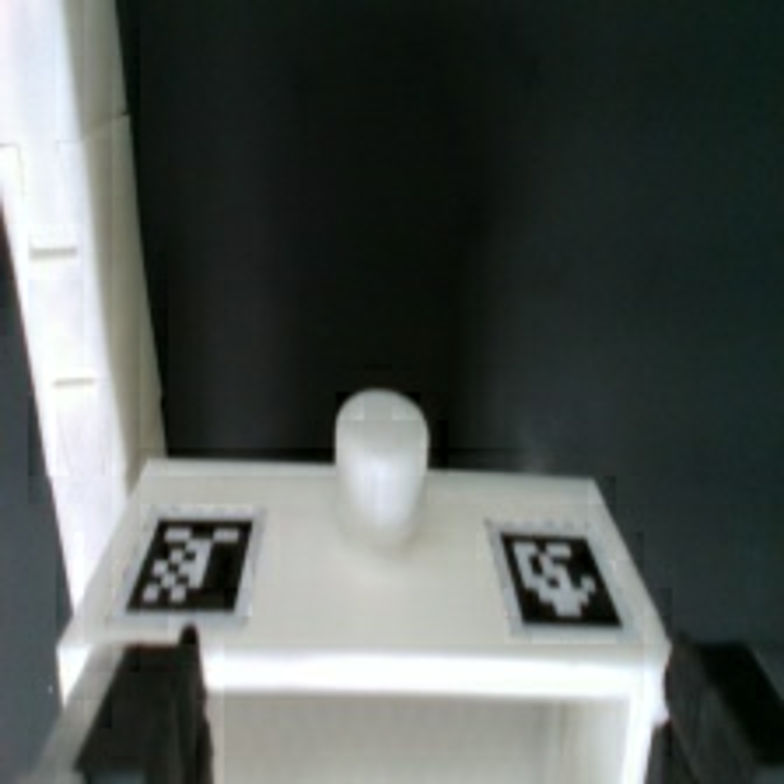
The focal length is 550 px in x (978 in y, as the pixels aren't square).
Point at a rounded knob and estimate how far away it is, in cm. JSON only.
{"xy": [383, 439], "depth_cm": 10.6}
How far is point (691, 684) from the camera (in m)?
0.078
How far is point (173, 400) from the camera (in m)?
0.181
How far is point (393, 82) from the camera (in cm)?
16.3
